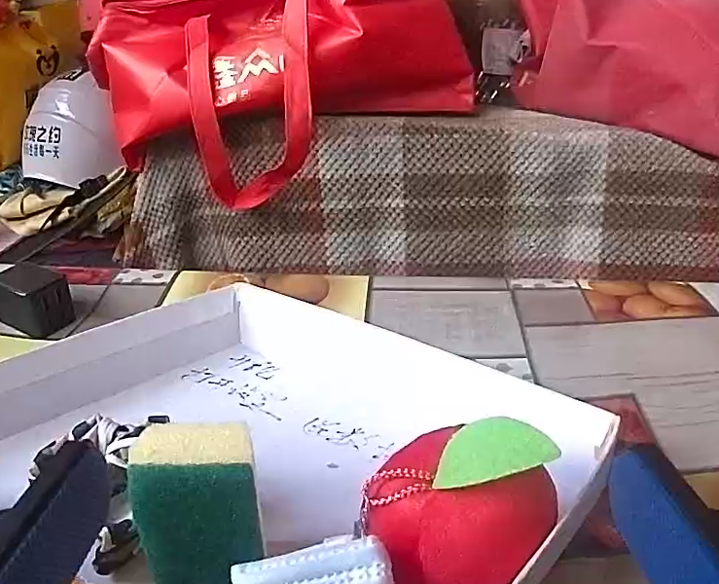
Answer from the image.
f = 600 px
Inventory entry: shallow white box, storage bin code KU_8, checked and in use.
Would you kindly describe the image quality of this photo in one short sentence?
The photo is fairly bright but somewhat soft and grainy.
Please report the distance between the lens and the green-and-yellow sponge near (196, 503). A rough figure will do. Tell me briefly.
Looks like 0.18 metres.
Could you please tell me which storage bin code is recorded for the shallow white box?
Bin code KU_8
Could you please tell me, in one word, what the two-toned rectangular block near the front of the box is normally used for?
Cleaning
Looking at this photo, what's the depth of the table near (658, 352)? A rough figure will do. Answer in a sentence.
I'd estimate 0.36 metres.
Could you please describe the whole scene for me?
A shallow white box holding a few small items, including a sponge and a red fruit-shaped plush with a green leaf, sits on a surface with a tile-like pattern. Behind it are a plaid woven fabric, red bags and a white helmet with writing on it. Dark blue gripper fingers are visible at the lower left and right edges.
